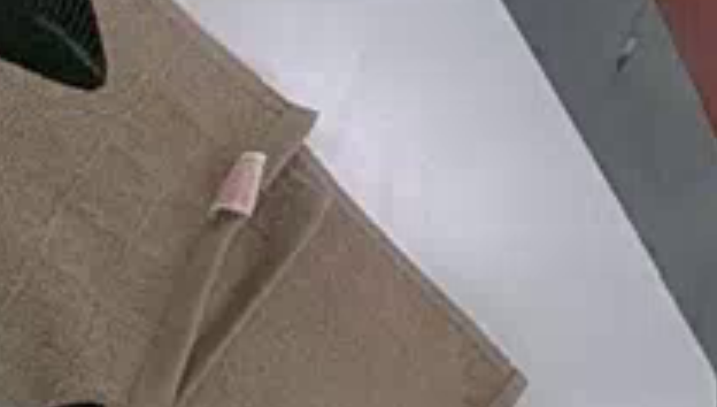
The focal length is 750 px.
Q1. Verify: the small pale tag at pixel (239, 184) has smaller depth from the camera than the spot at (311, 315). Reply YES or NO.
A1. YES

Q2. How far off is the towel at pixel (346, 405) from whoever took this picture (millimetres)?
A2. around 380 millimetres

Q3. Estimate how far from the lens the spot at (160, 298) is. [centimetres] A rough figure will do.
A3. around 31 centimetres

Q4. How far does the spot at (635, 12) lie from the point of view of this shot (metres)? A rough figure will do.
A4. around 2.16 metres

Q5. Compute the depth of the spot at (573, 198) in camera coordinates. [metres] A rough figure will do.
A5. around 0.53 metres

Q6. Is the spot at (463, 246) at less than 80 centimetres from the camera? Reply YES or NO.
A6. YES

